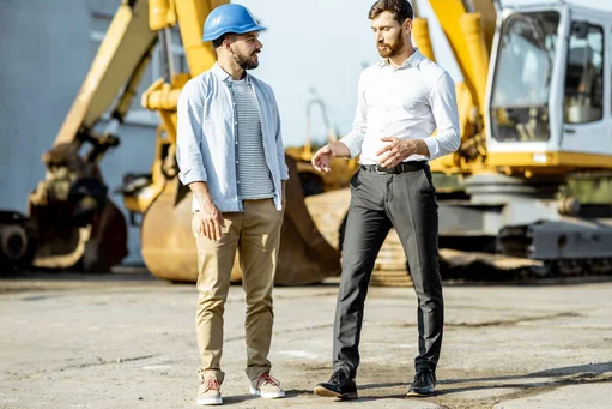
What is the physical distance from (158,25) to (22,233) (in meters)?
7.10

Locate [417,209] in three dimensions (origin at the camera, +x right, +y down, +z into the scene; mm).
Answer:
(508, 22, 8251)

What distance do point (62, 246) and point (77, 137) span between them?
1.56 metres

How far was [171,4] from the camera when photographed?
60.6 ft

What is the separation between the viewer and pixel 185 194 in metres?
19.6

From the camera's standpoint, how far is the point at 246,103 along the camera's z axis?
8.31 meters

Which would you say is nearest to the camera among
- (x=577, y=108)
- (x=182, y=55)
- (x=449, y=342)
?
(x=449, y=342)

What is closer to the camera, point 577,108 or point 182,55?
point 577,108

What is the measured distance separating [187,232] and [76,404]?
35.9 ft

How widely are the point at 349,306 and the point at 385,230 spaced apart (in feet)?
1.43

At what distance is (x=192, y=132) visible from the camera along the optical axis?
8091 millimetres

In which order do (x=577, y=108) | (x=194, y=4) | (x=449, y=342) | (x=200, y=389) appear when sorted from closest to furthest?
(x=200, y=389) → (x=449, y=342) → (x=194, y=4) → (x=577, y=108)

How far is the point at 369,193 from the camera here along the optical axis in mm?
8415

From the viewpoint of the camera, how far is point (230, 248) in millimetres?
8201

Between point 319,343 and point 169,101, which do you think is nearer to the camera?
point 319,343

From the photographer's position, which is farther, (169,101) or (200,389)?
(169,101)

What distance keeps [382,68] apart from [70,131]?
16985 mm

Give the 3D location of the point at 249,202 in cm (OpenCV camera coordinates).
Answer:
(-26, -1, 827)

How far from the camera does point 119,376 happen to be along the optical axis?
30.4 feet

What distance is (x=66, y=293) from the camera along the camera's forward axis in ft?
59.7

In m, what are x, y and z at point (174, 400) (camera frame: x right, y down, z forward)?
(-0.59, 0.87, 8.08)

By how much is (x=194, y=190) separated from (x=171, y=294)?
984 cm

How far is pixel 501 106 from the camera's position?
2153 cm
